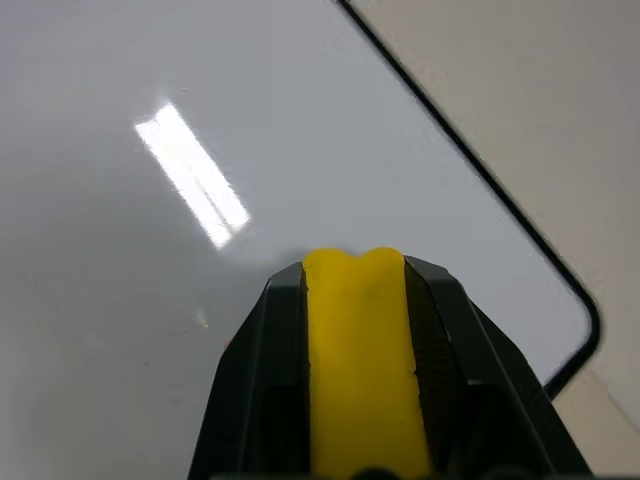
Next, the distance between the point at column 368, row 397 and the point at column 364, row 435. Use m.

0.007

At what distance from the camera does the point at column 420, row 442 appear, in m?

0.071

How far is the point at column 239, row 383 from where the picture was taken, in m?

0.062

